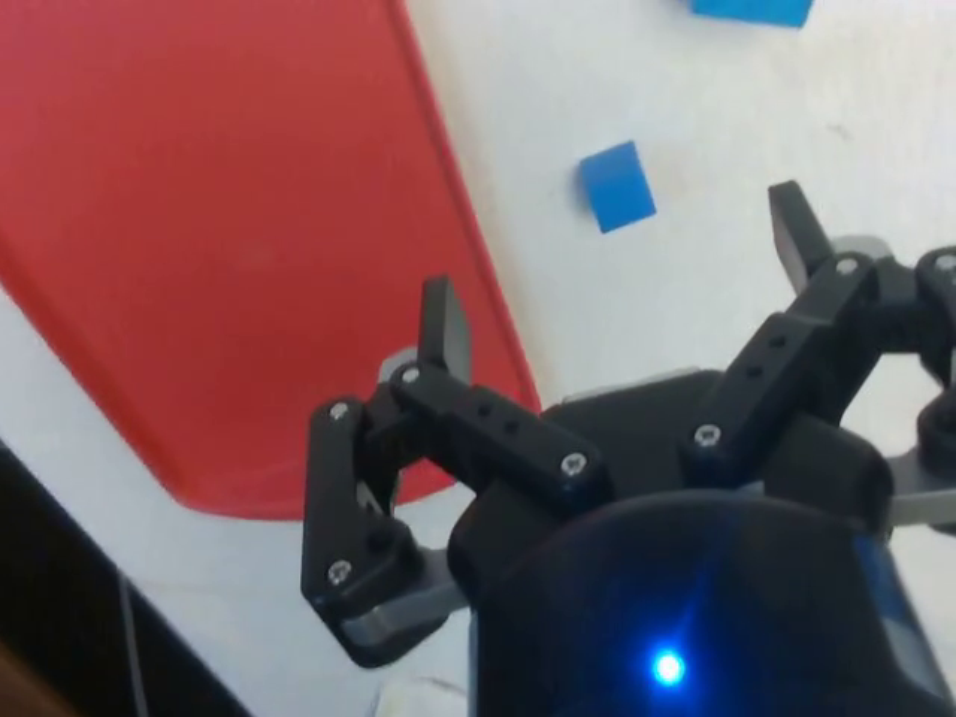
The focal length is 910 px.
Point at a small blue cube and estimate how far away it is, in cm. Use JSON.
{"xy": [613, 175], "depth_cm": 44.6}
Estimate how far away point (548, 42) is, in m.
0.427
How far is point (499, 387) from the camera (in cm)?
56.9
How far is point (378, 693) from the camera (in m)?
0.823
